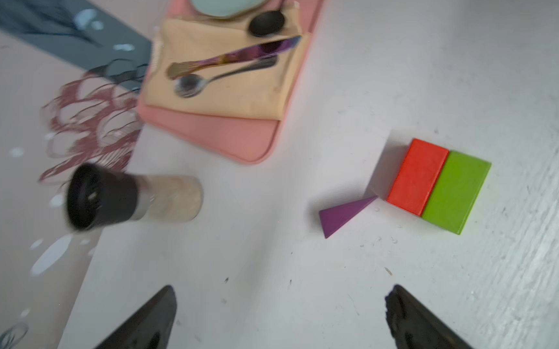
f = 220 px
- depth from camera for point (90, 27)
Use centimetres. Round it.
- 30 cm.
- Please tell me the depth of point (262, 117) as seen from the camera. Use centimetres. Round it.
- 27 cm.
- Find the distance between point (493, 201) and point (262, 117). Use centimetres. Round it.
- 24 cm.
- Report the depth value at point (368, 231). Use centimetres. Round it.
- 23 cm.
